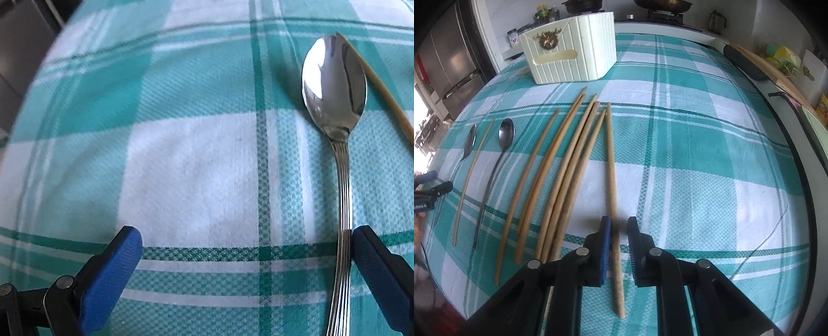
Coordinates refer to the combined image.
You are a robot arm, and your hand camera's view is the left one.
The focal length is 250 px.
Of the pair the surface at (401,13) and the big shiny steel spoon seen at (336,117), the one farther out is the surface at (401,13).
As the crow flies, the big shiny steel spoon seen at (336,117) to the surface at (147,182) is 11.0 cm.
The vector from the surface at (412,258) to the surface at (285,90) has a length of 12.2 cm.
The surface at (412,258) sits 8.7 cm from the camera.
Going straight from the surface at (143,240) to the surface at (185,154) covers 5.1 cm.
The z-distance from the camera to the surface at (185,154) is 13.7 cm.
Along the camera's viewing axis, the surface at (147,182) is 13.5 cm out.
